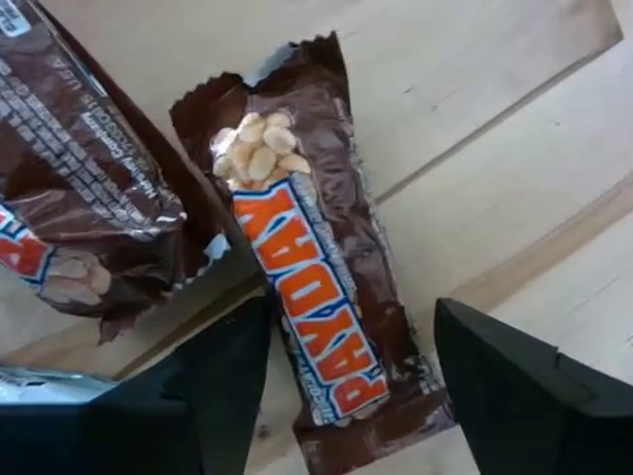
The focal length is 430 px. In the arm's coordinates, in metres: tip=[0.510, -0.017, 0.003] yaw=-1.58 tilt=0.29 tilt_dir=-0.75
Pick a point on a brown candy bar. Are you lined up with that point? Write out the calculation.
Brown candy bar: pixel (309, 251)
Where the gripper would land: (353, 316)
Error right in the image ≈ -0.014 m
Error up in the image ≈ 0.020 m
Image right, in the arm's axes = (cos(yaw), sin(yaw)) = (cos(-1.58), sin(-1.58)) = (-0.009, -1.000)
Image up, in the arm's axes = (-sin(yaw), cos(yaw)) = (1.000, -0.009)
Move = error right * image right + error up * image up = -0.014 * (-0.009, -1.000) + 0.020 * (1.000, -0.009) = (0.020, 0.014) m
Goal = tip + move = (0.510, -0.017) + (0.020, 0.014) = (0.530, -0.003) m
Distance to move = sqrt(0.020^2 + 0.014^2) = 0.024 m
Lined up (within 0.02 m)? 0.024 >= 0.02, so no
